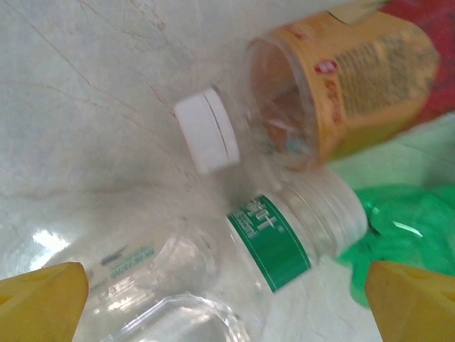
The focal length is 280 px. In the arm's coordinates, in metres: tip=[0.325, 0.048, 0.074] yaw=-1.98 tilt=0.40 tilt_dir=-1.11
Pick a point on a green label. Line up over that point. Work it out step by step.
Green label: pixel (274, 243)
Where the gripper would land: (197, 224)
Error right in the image ≈ 0.022 m
Error up in the image ≈ 0.005 m, after correcting for the viewing angle (in raw pixels, the point is below the landing spot)
Image right, in the arm's axes = (cos(yaw), sin(yaw)) = (cos(-1.98), sin(-1.98)) = (-0.398, -0.917)
Image up, in the arm's axes = (-sin(yaw), cos(yaw)) = (0.917, -0.398)
Move = error right * image right + error up * image up = 0.022 * (-0.398, -0.917) + 0.005 * (0.917, -0.398) = (-0.004, -0.022) m
Target = tip + move = (0.325, 0.048) + (-0.004, -0.022) = (0.321, 0.026) m
Distance to move = sqrt((-0.004)^2 + (-0.022)^2) = 0.022 m
Lined up before moving (within 0.02 m)? 0.022 >= 0.02, so no
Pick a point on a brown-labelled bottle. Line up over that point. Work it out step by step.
Brown-labelled bottle: pixel (348, 79)
Where the gripper would land: (197, 224)
Error right in the image ≈ 0.042 m
Error up in the image ≈ 0.065 m
Image right, in the arm's axes = (cos(yaw), sin(yaw)) = (cos(-1.98), sin(-1.98)) = (-0.398, -0.917)
Image up, in the arm's axes = (-sin(yaw), cos(yaw)) = (0.917, -0.398)
Move = error right * image right + error up * image up = 0.042 * (-0.398, -0.917) + 0.065 * (0.917, -0.398) = (0.043, -0.064) m
Target = tip + move = (0.325, 0.048) + (0.043, -0.064) = (0.368, -0.016) m
Distance to move = sqrt(0.043^2 + (-0.064)^2) = 0.077 m
Lined up before moving (within 0.02 m)? 0.077 >= 0.02, so no
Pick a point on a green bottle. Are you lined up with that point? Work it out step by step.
Green bottle: pixel (409, 228)
Where the gripper would land: (197, 224)
Error right in the image ≈ 0.084 m
Error up in the image ≈ 0.006 m
Image right, in the arm's axes = (cos(yaw), sin(yaw)) = (cos(-1.98), sin(-1.98)) = (-0.398, -0.917)
Image up, in the arm's axes = (-sin(yaw), cos(yaw)) = (0.917, -0.398)
Move = error right * image right + error up * image up = 0.084 * (-0.398, -0.917) + 0.006 * (0.917, -0.398) = (-0.028, -0.079) m
Target = tip + move = (0.325, 0.048) + (-0.028, -0.079) = (0.297, -0.031) m
Distance to move = sqrt((-0.028)^2 + (-0.079)^2) = 0.084 m
Lined up (within 0.02 m)? 0.084 >= 0.02, so no
